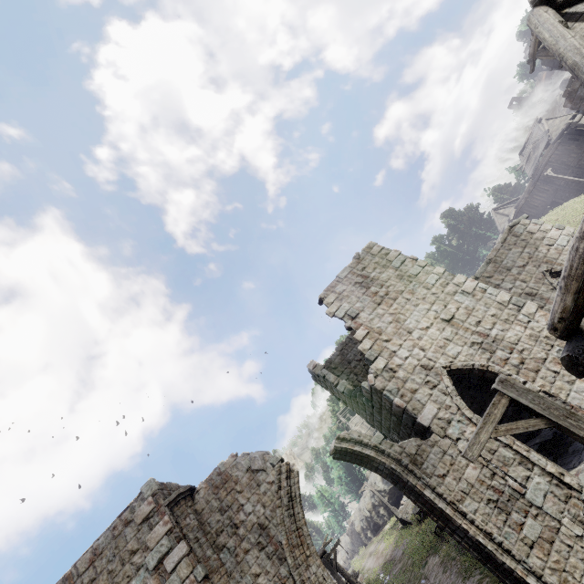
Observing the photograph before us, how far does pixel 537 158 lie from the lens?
36000 mm

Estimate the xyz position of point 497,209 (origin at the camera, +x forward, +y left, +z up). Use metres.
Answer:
(47.56, -33.52, 13.45)

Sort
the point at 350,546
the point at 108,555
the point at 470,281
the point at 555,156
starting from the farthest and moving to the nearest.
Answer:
the point at 350,546 → the point at 555,156 → the point at 470,281 → the point at 108,555

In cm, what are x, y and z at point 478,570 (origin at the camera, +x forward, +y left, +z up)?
(1215, -776, -1160)

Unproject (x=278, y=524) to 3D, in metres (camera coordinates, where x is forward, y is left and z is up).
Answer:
(8.23, 0.37, -6.55)

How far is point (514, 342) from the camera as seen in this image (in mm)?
9922

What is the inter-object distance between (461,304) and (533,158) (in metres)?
39.1

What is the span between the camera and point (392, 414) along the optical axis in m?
10.8

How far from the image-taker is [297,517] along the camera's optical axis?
8.52 m

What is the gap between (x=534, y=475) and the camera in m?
7.76

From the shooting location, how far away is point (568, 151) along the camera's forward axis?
32.8 metres

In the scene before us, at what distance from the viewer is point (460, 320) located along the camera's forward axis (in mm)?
10852

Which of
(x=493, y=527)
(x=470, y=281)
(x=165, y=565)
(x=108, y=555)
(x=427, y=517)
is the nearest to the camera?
(x=493, y=527)

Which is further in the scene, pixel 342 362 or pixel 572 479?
pixel 342 362

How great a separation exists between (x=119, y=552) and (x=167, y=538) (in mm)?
1577

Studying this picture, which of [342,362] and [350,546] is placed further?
[350,546]

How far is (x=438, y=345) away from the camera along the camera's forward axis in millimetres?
10484

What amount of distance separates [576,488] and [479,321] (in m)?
5.10

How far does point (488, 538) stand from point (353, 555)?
63224mm

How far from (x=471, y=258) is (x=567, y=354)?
64.9m

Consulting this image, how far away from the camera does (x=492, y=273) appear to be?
42.7ft

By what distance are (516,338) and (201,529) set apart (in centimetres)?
1181

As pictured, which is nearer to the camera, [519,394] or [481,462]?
[519,394]
